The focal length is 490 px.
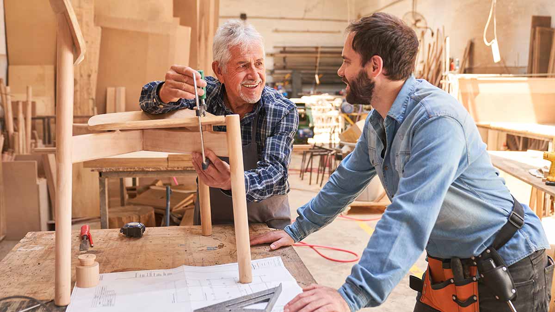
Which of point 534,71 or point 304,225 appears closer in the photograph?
point 304,225

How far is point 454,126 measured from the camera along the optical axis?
1393 millimetres

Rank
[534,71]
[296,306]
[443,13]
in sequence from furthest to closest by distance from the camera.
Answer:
[443,13], [534,71], [296,306]

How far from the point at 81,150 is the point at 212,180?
50cm

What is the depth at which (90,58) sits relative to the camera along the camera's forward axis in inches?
222

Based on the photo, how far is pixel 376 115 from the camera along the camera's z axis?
176 cm

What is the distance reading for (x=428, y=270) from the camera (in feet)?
6.02

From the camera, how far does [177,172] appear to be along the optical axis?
146 inches

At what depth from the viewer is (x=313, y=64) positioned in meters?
15.7

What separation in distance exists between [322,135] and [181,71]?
9.18m

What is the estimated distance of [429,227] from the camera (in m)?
1.31

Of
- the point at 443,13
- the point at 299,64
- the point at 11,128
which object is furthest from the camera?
the point at 299,64

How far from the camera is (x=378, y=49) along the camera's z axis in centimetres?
160

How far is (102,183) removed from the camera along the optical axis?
11.9 ft

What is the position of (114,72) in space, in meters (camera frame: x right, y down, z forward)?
(-1.95, -1.00, 5.91)

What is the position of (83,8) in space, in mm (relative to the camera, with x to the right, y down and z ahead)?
(-2197, -1667, 5578)

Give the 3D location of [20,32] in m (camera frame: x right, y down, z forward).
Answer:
(-3.11, -1.50, 5.96)

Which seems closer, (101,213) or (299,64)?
(101,213)

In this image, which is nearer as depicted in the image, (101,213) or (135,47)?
(101,213)

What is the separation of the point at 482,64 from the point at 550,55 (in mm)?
2053

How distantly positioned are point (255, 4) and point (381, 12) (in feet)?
47.8

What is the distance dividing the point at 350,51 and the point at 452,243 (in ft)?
2.37

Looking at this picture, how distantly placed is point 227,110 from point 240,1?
1401cm
